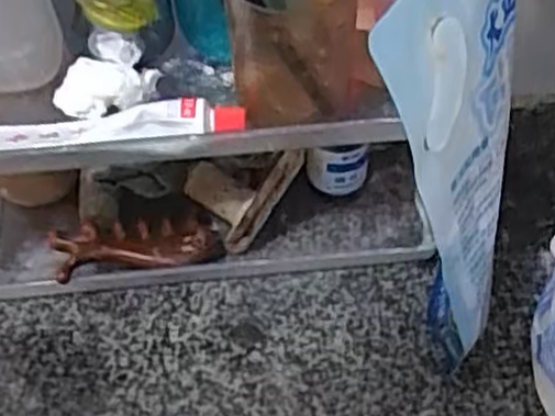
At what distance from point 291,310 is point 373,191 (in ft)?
0.39

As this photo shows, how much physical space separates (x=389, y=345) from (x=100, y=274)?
198 mm

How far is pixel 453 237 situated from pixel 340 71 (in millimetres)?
131

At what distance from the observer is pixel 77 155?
45.6cm

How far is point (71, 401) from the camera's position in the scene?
518 mm

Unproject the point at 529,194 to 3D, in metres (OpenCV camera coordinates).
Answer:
(0.192, -0.010, 0.607)

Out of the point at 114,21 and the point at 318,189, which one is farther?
the point at 318,189

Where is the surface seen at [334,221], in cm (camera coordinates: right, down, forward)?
(4.2, 1.0, 59.4)

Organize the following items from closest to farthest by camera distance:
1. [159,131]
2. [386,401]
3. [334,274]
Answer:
[159,131] → [386,401] → [334,274]

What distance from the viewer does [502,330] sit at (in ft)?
1.77

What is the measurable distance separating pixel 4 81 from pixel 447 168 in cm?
27.6

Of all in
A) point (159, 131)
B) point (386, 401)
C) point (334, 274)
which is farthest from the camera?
point (334, 274)

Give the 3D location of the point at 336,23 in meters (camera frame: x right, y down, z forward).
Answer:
(0.030, -0.093, 0.409)

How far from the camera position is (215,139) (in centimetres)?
45.3

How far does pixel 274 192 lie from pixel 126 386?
156mm

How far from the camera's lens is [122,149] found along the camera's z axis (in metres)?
0.45

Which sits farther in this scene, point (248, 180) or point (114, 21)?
point (248, 180)

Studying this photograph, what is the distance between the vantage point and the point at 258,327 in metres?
0.55

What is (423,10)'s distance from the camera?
1.081 feet

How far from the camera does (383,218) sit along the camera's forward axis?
59.2 cm

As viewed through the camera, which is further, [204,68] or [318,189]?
[318,189]

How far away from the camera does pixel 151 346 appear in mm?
541

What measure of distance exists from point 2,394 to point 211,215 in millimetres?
175
